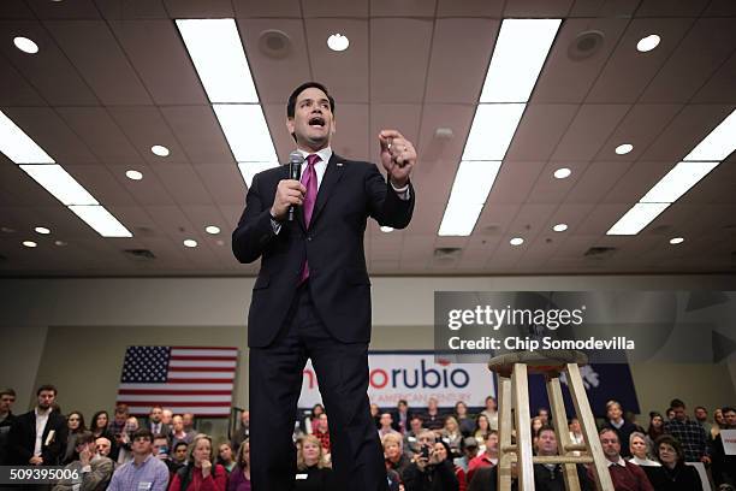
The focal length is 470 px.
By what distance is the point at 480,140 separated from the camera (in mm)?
5469

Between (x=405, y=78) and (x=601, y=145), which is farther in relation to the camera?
(x=601, y=145)

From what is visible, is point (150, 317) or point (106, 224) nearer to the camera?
point (106, 224)

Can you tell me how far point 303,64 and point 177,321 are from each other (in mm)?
6662

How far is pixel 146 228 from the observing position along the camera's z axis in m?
7.64

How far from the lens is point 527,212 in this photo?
7129 millimetres

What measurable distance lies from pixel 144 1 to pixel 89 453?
14.4 ft

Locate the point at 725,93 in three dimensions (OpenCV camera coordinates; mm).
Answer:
(3546, -1508, 4703)

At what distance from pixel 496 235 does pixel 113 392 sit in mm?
7512

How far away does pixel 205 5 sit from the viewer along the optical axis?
3.77 meters

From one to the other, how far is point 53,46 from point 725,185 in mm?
7898

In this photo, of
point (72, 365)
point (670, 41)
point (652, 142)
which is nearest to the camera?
point (670, 41)

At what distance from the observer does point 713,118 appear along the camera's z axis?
507 centimetres

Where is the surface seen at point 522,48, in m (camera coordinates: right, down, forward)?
(1.37, -1.74, 4.20)

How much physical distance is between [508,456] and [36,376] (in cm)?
993

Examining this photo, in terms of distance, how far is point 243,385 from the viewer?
877cm

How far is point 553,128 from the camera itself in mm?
5242

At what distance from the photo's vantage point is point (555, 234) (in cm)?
787

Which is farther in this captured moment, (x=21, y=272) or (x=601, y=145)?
(x=21, y=272)

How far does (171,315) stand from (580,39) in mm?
8417

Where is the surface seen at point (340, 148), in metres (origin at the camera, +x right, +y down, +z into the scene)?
(-0.33, -1.16, 5.71)

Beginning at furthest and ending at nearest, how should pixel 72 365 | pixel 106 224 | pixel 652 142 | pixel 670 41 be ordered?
pixel 72 365 → pixel 106 224 → pixel 652 142 → pixel 670 41

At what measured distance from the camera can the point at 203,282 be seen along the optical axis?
31.9 ft
